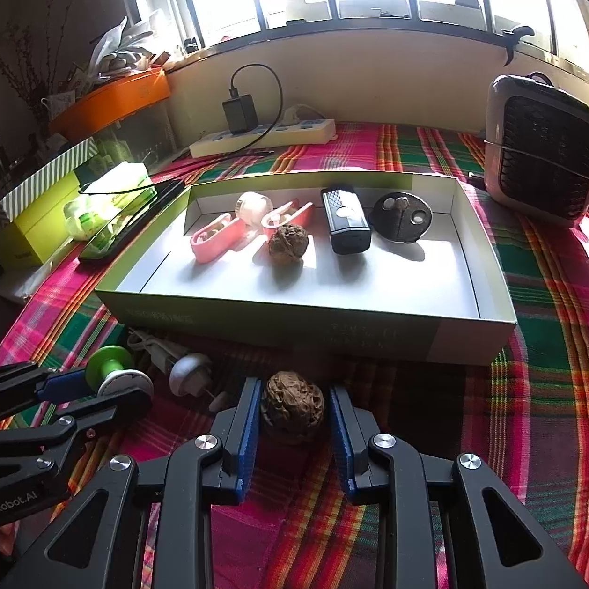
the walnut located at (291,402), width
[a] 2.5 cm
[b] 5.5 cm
a

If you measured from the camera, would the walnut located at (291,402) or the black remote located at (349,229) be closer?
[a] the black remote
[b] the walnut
b

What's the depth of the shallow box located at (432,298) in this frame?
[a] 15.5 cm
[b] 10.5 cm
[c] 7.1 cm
a

